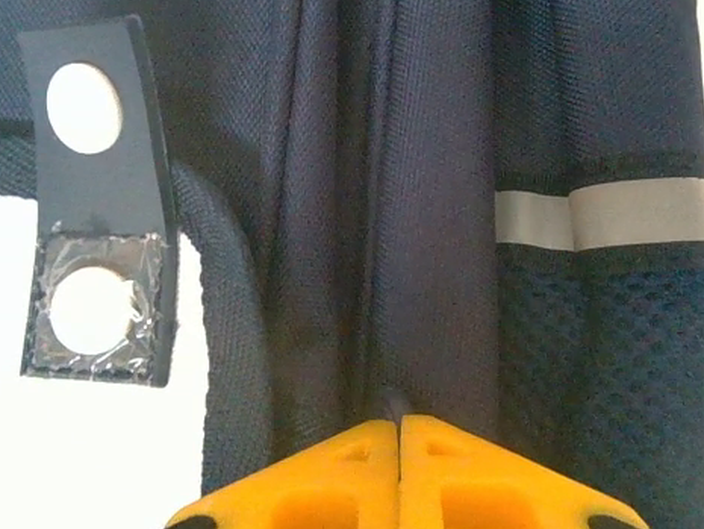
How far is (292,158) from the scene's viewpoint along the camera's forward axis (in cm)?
9.5

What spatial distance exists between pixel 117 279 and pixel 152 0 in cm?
4.8

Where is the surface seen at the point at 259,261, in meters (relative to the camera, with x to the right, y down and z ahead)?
(-0.014, -0.001, 0.094)

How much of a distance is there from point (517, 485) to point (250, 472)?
0.040 m

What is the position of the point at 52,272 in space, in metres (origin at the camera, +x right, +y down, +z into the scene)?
(-0.049, 0.001, 0.101)

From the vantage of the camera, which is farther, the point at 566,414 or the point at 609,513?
the point at 566,414

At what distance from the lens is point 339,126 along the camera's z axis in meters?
0.101

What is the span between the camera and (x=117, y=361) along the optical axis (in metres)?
0.097

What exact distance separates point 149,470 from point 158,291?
0.027 meters

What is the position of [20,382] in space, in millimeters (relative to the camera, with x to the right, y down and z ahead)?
(-54, 19, 101)

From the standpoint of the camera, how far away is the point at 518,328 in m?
0.105

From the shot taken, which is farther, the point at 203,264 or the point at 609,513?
the point at 203,264

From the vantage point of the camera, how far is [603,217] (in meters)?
0.096

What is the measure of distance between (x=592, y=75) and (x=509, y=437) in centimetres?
6.4

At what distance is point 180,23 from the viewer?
101 mm

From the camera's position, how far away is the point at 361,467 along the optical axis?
7.6cm

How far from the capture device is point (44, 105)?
3.87 inches

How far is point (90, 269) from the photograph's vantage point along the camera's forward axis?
9.9 centimetres

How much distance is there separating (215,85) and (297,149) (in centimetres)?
1.8

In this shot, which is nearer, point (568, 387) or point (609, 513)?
point (609, 513)
